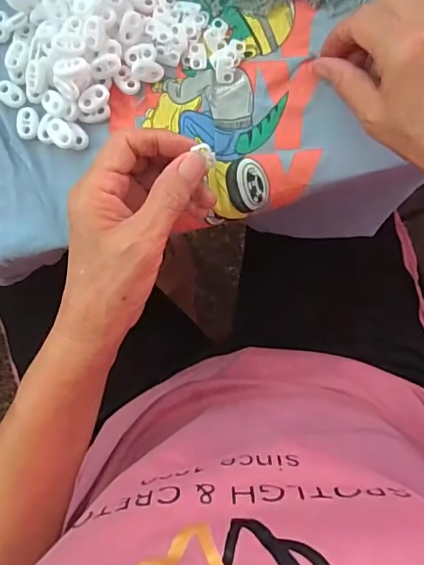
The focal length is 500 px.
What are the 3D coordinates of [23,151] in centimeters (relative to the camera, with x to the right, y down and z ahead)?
(-13.3, -9.3, 33.4)

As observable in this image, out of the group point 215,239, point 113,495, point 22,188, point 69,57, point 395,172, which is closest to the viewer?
point 113,495

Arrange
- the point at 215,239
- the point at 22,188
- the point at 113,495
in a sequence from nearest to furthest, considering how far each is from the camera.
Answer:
the point at 113,495 → the point at 22,188 → the point at 215,239

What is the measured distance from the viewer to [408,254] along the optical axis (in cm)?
48.5

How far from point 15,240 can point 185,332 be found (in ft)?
0.85

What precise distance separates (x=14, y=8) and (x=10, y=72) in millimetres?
46

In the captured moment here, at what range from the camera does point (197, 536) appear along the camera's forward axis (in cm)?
22.5

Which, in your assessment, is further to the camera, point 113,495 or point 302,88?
point 302,88

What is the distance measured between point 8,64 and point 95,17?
2.80 inches

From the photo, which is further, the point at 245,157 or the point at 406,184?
the point at 406,184

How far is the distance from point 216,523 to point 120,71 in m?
0.27

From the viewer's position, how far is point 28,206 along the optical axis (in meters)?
0.34

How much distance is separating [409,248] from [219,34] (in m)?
0.28

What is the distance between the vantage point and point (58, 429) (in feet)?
1.04

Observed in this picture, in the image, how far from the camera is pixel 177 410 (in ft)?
1.27

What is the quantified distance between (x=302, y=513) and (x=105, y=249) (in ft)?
0.51

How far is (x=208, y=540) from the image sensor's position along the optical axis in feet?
0.72

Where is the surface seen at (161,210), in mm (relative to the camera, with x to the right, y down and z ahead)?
(-29, -42, 280)

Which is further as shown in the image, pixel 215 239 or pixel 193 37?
pixel 215 239

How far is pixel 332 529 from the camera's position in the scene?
0.723 ft

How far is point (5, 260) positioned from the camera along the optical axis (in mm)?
348

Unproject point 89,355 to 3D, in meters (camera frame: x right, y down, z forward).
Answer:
(-0.071, 0.040, 0.293)

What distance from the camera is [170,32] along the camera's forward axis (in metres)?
0.32
